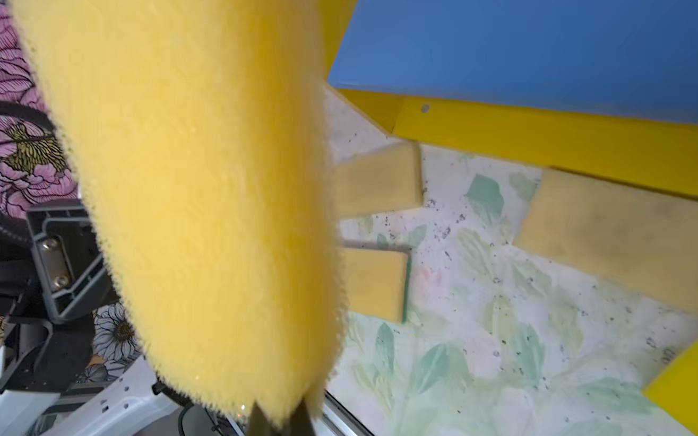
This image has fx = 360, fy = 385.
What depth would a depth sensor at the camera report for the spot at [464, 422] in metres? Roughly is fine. 0.36 meters
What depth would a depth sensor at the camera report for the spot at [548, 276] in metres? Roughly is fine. 0.35 meters
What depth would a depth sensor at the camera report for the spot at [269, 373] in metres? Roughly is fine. 0.08 meters
